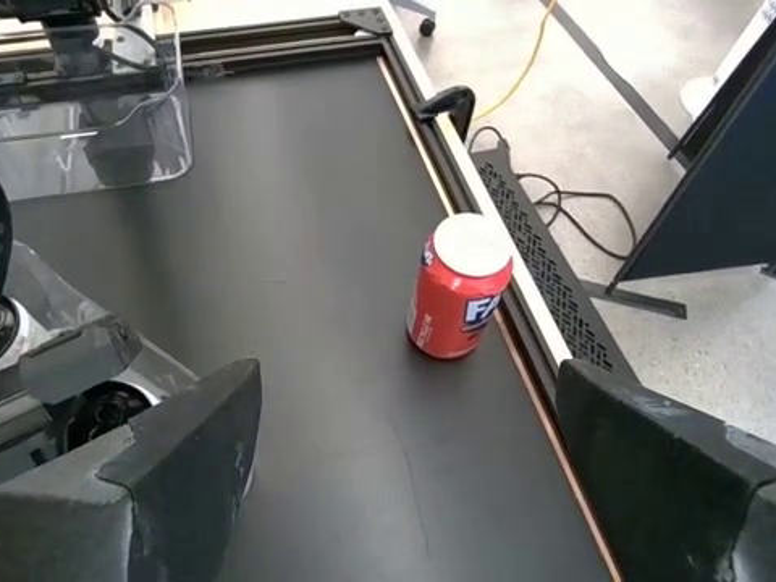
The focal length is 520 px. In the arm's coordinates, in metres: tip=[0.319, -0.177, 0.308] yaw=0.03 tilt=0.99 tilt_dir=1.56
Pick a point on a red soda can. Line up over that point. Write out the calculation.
Red soda can: pixel (464, 280)
Spot straight below the gripper: below the image
Gap right in the image: about 0.072 m
Gap up in the image: about 0.167 m
Image right, in the arm's axes = (cos(yaw), sin(yaw)) = (cos(0.03), sin(0.03)) = (1.000, 0.030)
Image up, in the arm's axes = (-sin(yaw), cos(yaw)) = (-0.030, 1.000)
Move = gap right * image right + gap up * image up = 0.072 * (1.000, 0.030) + 0.167 * (-0.030, 1.000) = (0.067, 0.169) m
Target = tip + move = (0.319, -0.177) + (0.067, 0.169) = (0.386, -0.008) m
Distance to move = sqrt(0.067^2 + 0.169^2) = 0.182 m
Lined up to begin with (within 0.02 m)? 0.182 >= 0.02, so no
